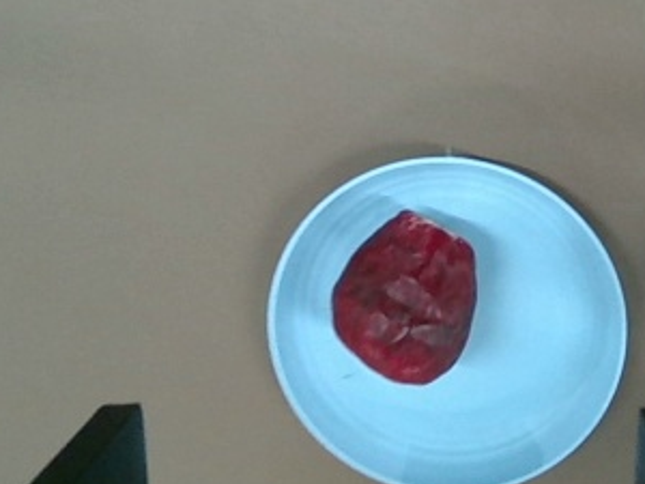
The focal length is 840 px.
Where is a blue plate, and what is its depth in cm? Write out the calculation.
Location: (529, 390)
Opposite edges: (269, 325), (626, 325)
Span in pixels = 626 − 269 = 357 px
Real span ≈ 19.9 cm
Distance from the camera = focal length × real span ÷ span in pixels = 840 × 19.9 ÷ 357 = 46.8 cm
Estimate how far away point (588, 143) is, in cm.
46.5
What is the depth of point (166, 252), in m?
0.495
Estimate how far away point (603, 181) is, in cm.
46.8
